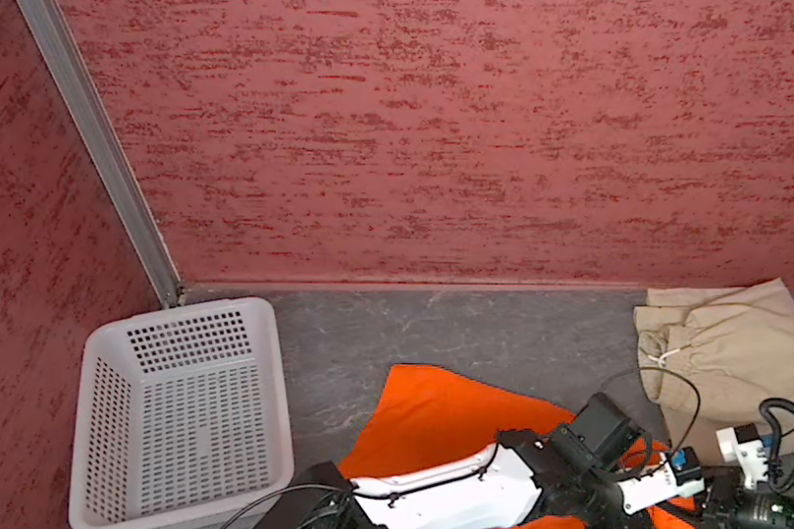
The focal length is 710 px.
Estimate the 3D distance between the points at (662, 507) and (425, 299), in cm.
57.8
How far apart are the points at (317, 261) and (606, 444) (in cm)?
70.7
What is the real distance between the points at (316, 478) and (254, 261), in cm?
80.3
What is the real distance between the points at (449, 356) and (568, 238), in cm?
28.2
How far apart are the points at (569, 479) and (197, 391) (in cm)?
67.1
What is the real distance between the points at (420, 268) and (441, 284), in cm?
5.1
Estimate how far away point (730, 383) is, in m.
1.084
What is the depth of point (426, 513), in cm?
54.5
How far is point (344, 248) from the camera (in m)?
1.212
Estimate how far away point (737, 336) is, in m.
1.097
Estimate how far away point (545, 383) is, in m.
1.122
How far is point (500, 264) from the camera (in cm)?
123.7
